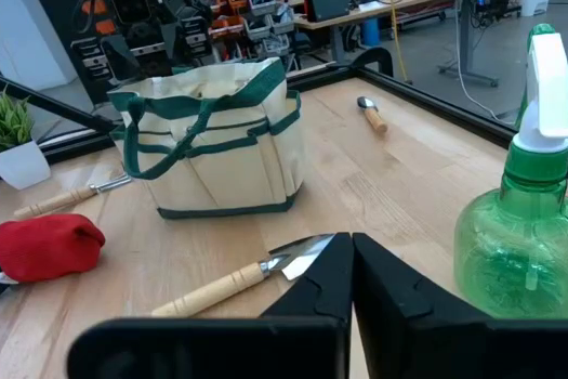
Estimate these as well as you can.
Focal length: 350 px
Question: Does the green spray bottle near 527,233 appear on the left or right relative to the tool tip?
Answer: Right for the green spray bottle near 527,233.

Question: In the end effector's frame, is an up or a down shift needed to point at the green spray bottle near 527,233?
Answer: Go down.

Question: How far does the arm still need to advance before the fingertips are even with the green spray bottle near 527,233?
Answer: The green spray bottle near 527,233 is 8.6 centimetres ahead.

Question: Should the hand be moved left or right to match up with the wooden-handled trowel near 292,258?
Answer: I'm going with left.

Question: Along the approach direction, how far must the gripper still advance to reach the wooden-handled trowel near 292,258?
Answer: 17.7 centimetres forward.

